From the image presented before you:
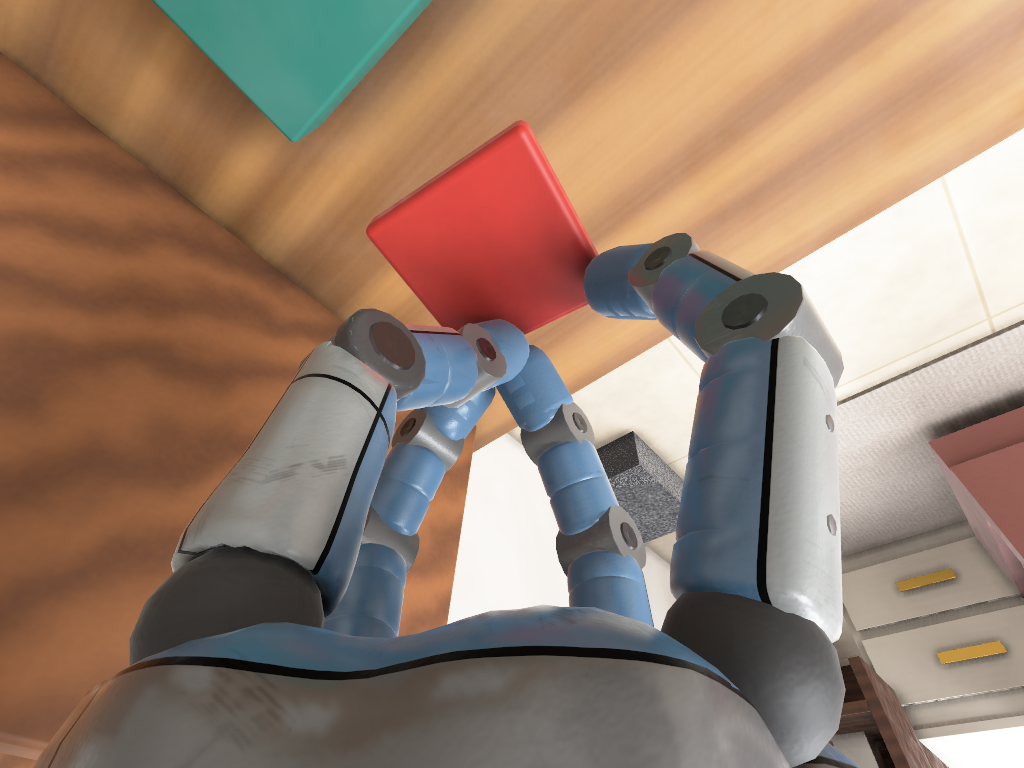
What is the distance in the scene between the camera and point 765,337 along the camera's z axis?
6.1 centimetres

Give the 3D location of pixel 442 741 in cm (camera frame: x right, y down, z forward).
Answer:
(-0.4, 2.1, 2.8)

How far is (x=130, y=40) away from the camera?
0.211 metres

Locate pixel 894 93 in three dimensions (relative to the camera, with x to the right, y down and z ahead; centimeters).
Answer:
(16.5, -12.5, 20.9)

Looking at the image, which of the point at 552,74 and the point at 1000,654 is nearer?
the point at 552,74

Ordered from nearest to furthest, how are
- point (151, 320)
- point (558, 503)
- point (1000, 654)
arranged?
point (558, 503) → point (151, 320) → point (1000, 654)

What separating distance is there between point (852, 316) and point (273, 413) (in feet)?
4.578

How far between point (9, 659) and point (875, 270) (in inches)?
54.38

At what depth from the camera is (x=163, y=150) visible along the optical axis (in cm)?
24.0

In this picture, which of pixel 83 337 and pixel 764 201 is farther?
pixel 764 201

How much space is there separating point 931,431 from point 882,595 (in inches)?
25.24

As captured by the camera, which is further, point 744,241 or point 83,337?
point 744,241

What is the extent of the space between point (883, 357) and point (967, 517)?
695 mm

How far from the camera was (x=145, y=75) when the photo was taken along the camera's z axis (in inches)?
8.62

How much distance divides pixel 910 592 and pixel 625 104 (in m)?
2.028

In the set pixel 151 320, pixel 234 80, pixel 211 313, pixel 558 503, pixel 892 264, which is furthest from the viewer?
pixel 892 264

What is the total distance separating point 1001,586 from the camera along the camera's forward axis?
145.4cm

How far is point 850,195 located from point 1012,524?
4.346 feet

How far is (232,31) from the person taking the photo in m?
0.169

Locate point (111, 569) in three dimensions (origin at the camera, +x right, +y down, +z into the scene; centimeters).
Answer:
(-12.9, 6.0, 15.6)

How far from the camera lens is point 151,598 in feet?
0.142

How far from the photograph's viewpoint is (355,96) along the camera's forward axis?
0.220 m

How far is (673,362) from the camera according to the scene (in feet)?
4.187
